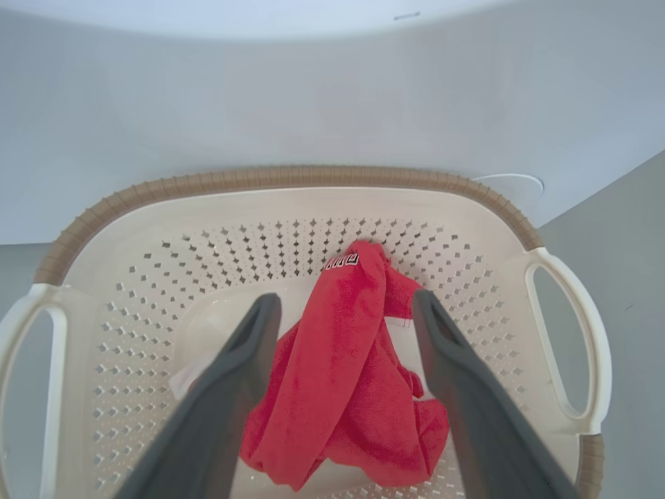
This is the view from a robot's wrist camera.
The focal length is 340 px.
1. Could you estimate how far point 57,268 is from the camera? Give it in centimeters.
19.4 cm
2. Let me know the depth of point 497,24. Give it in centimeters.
15.1 cm
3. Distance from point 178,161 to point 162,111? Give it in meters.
0.045 m
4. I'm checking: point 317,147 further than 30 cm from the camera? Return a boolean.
False
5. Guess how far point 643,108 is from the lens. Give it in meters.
0.209 m
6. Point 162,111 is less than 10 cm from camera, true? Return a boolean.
False
